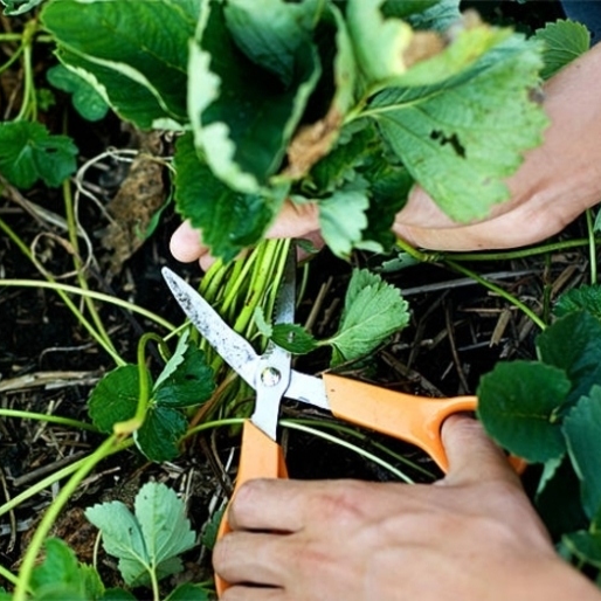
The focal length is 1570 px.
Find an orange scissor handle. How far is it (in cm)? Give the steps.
Pixel: (250, 469)
Edges: (218, 593), (264, 434)
Apparent span = sqrt((264 - 218)^2 + (593 - 434)^2) = 166 px
True span ≈ 6.5 cm
Distance from the camera = focal length * true span / apparent span = 1570 * 6.5 / 166 = 61.5 cm
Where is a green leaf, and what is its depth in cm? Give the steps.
Pixel: (467, 129)
Edges: (415, 178), (539, 56)
Apparent span = sqrt((539 - 415)^2 + (178 - 56)^2) = 174 px
True span ≈ 5.8 cm
Distance from the camera = focal length * true span / apparent span = 1570 * 5.8 / 174 = 52.3 cm
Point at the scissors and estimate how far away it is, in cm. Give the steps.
Pixel: (308, 389)
Edges: (163, 275), (448, 462)
Apparent span = sqrt((448 - 163)^2 + (462 - 275)^2) = 341 px
True span ≈ 13.3 cm
Distance from the camera = focal length * true span / apparent span = 1570 * 13.3 / 341 = 61.2 cm
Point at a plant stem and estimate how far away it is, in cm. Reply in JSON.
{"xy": [48, 287], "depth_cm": 69.9}
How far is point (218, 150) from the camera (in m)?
0.483
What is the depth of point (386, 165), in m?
0.547
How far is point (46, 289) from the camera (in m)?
0.723
